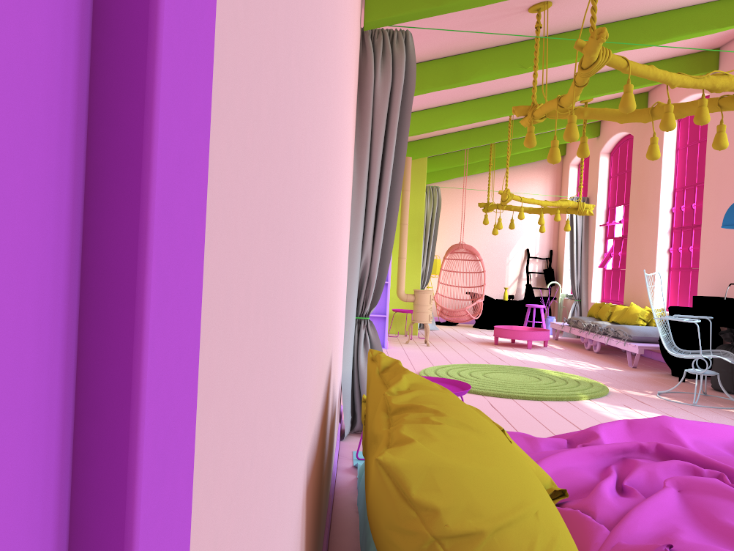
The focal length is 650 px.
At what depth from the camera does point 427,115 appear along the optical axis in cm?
821

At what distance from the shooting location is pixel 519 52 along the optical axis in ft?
20.3

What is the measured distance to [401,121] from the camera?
4.52m

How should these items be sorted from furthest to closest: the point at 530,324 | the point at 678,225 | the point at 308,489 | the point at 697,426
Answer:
the point at 530,324 → the point at 678,225 → the point at 697,426 → the point at 308,489

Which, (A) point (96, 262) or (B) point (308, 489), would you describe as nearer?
(A) point (96, 262)

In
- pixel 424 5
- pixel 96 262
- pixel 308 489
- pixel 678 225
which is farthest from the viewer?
pixel 678 225

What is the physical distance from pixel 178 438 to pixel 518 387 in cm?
613

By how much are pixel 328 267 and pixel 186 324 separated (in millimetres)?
1372

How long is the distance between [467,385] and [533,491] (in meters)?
2.32

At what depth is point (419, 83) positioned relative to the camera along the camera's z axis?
618 cm

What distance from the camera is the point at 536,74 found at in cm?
531

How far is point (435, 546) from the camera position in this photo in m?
1.22

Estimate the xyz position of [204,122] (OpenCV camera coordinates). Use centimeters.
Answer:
(-7, -7, 28)

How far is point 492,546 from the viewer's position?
1254 millimetres

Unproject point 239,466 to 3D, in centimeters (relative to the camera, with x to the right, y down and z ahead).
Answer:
(-9, 13, 45)

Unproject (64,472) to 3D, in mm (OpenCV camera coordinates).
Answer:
(-98, 64, 210)

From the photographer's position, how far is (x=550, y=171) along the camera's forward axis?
14.5 m

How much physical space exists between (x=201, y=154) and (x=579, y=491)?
2310 mm

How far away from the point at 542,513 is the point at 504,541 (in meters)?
0.17

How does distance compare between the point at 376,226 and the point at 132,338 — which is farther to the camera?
the point at 376,226

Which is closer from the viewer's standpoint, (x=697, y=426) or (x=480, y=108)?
(x=697, y=426)

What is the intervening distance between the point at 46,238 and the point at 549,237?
1494 cm

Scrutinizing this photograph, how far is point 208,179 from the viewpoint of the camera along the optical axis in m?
0.32
